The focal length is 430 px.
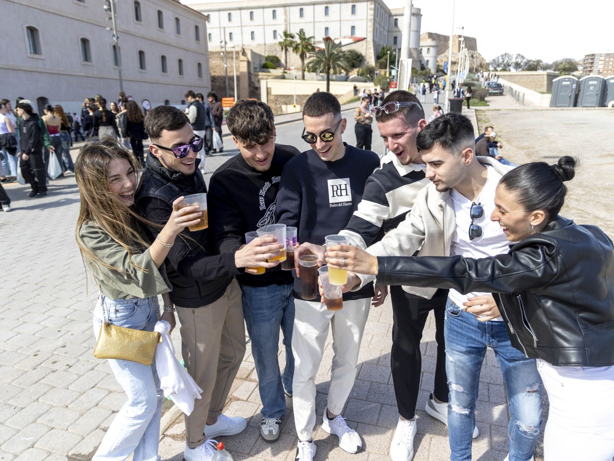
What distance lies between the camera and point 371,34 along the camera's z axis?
253 ft

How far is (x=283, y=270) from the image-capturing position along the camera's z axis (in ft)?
9.01

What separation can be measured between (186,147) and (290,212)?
717 millimetres

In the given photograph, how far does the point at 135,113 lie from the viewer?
1178cm

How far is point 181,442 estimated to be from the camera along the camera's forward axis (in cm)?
294

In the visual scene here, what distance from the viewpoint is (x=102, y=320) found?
2.36 meters

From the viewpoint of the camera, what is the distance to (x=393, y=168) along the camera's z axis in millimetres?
2662

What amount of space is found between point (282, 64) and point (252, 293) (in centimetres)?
7951

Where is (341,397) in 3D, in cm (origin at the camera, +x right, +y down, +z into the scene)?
(23, 112, 289)

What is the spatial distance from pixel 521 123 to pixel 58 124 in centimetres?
2109

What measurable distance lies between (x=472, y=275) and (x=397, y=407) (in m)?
1.75

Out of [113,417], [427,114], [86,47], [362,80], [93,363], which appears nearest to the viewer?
[113,417]

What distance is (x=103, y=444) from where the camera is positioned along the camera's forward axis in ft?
7.92

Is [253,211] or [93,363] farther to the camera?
[93,363]

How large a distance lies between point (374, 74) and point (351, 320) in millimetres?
71404

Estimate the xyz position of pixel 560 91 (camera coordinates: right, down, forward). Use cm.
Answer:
(1900, -1041, 3215)

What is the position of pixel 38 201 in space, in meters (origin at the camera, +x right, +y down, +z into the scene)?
(-6.20, -0.66, 9.94)

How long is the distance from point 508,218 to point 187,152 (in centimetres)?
171

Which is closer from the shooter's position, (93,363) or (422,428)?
(422,428)

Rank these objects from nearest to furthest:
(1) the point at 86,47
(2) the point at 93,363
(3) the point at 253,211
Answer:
(3) the point at 253,211 < (2) the point at 93,363 < (1) the point at 86,47

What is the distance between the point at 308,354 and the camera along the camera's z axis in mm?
2688

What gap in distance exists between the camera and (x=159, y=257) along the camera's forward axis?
2.18 m

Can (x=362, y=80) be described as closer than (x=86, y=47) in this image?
No
